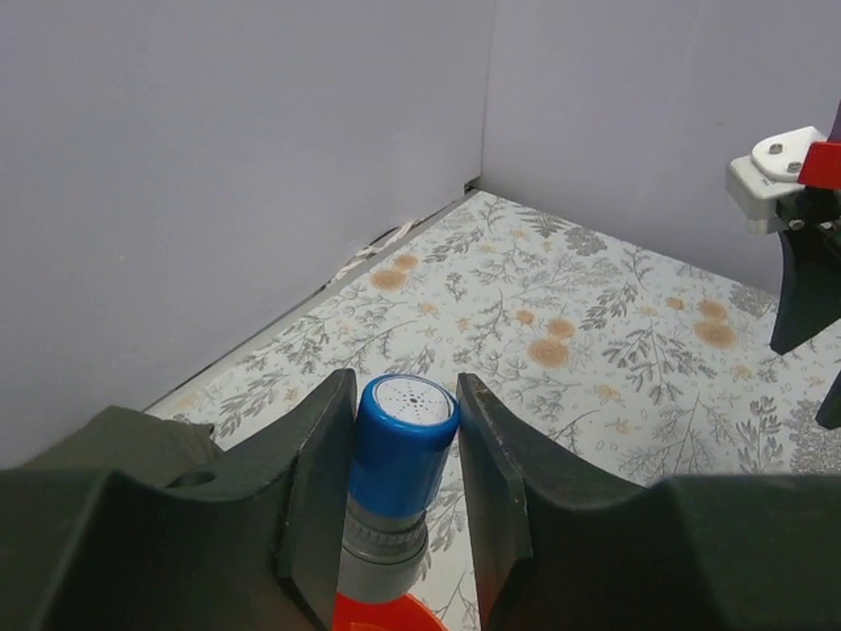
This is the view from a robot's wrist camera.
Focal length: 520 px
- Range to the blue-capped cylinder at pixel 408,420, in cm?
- Around 13.1 cm.
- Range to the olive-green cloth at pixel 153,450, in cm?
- Around 39.0 cm.
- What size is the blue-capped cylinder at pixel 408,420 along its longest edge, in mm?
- Around 38 mm.
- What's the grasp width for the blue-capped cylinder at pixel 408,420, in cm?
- Around 2.5 cm.
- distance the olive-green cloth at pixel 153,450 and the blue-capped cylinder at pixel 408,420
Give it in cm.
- Around 33.3 cm.
